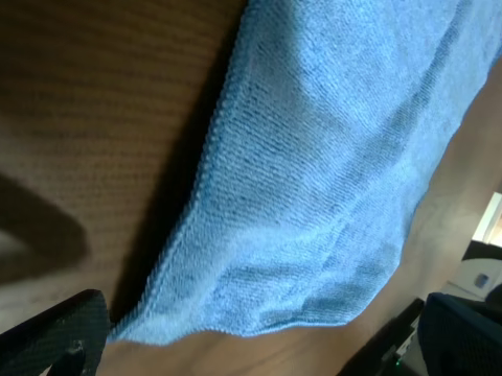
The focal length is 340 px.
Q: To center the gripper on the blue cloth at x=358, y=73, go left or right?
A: right
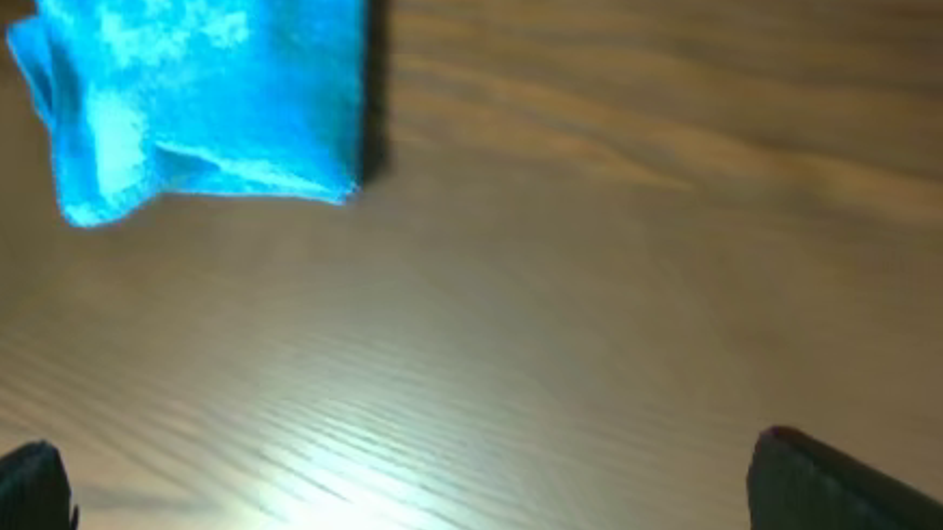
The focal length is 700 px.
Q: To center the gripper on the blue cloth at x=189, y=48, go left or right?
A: left
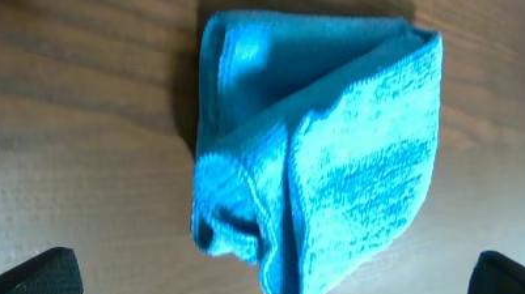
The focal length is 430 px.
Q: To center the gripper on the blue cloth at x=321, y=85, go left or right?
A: right
